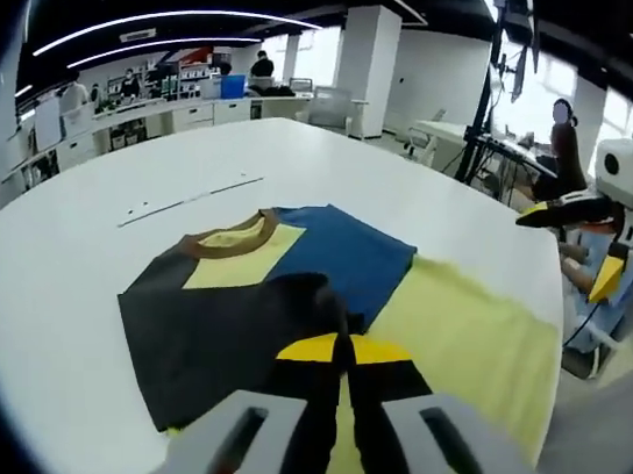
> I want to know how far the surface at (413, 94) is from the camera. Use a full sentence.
The depth of the surface at (413, 94) is 160.9 inches.
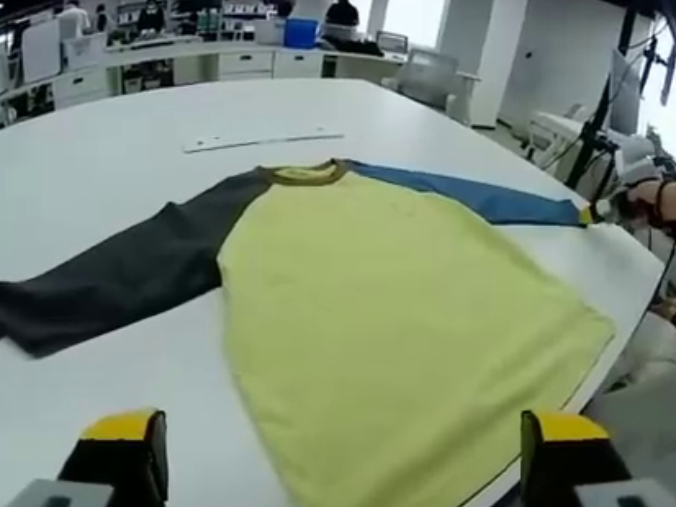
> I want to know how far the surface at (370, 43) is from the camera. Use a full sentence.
The depth of the surface at (370, 43) is 102.9 inches.
